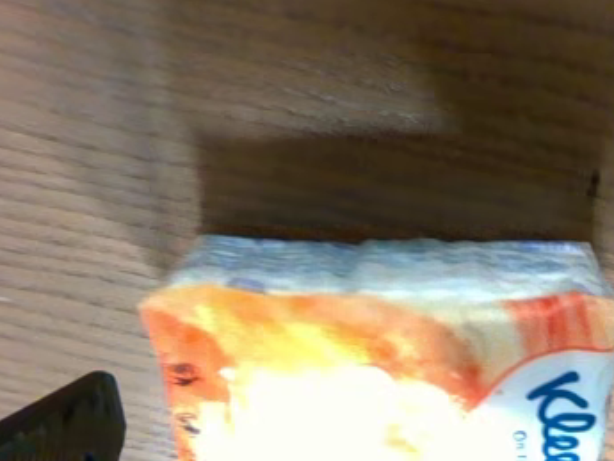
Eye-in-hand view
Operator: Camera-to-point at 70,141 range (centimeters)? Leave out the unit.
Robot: 10.8
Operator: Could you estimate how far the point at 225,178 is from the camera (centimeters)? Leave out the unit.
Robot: 10.6
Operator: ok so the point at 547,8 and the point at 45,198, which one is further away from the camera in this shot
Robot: point at 45,198
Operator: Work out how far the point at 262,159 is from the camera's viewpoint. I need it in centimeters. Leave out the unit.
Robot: 10.3
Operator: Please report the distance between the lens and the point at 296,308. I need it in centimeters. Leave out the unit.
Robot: 8.5
